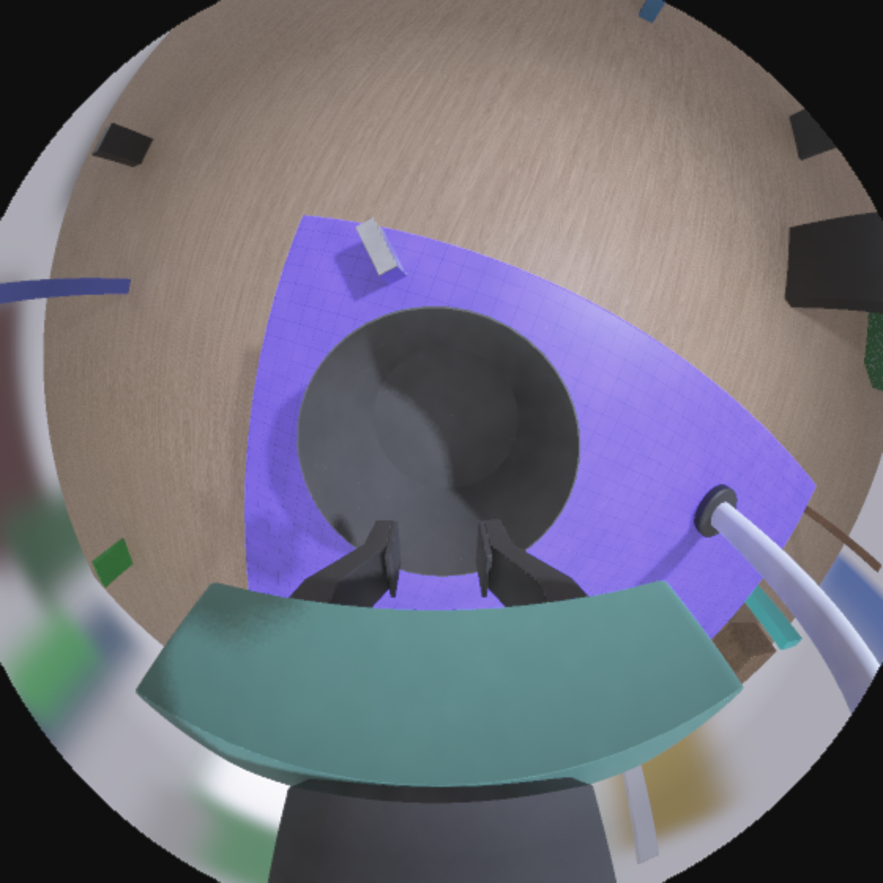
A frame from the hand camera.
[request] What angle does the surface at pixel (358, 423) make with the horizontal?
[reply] 71°
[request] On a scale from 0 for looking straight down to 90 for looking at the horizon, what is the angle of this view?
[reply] 18°
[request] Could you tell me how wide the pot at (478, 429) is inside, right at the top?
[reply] 21.9 centimetres
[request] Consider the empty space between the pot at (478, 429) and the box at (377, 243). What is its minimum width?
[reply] 6.7 centimetres
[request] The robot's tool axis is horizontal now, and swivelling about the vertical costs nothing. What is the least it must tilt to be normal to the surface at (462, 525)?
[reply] 14°
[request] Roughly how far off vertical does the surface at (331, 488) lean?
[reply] 7°
